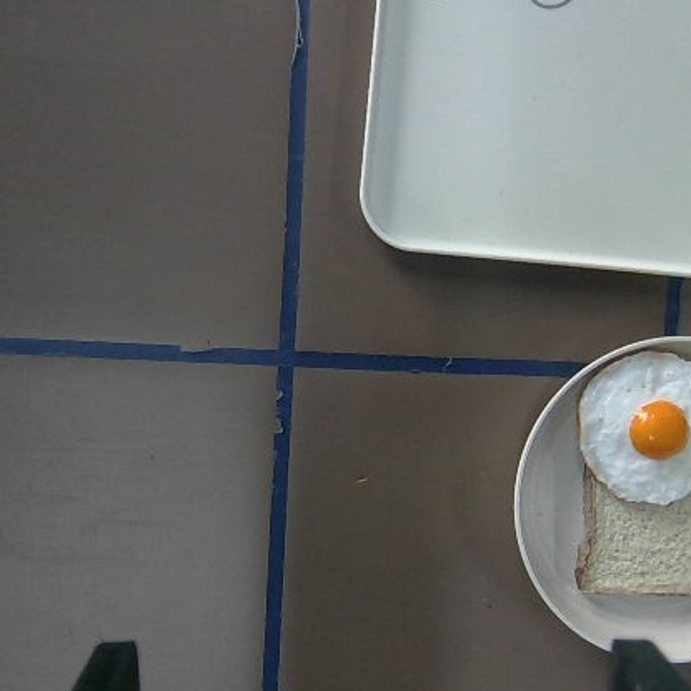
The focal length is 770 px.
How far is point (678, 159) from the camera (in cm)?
47.5
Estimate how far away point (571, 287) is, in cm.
47.8
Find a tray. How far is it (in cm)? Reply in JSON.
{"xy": [590, 124], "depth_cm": 47.1}
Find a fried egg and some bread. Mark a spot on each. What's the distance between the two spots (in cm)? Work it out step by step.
Fried egg: at (653, 418), depth: about 44.9 cm
Bread: at (690, 546), depth: about 47.1 cm
Difference in the image plane: about 8.5 cm
Depth difference = 47.1 - 44.9 = 2.2 cm
Straight-line distance = sqrt(difference in the image plane^2 + depth difference^2) = sqrt(8.5^2 + 2.2^2) = 8.8 cm
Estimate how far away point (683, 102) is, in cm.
47.3
